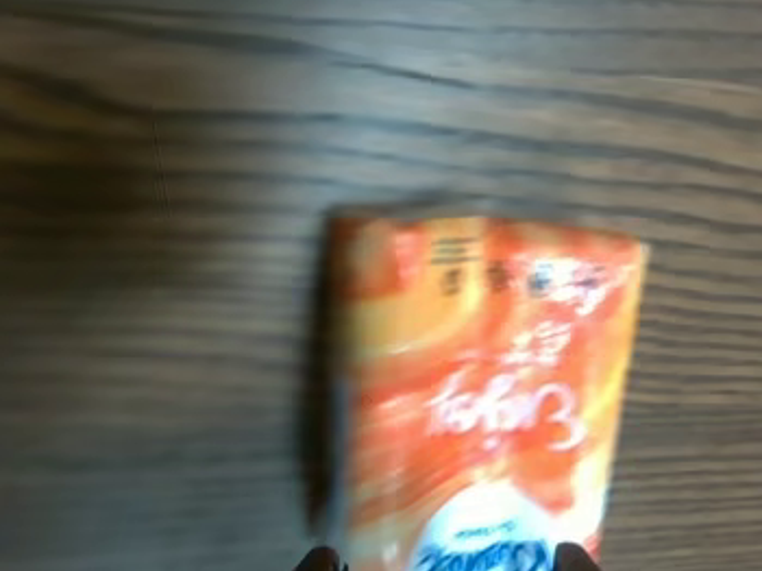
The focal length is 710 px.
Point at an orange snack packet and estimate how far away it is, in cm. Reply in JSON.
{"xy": [486, 310], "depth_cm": 11.7}
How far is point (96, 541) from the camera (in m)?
0.138
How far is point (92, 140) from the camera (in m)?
0.119
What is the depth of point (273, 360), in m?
0.138
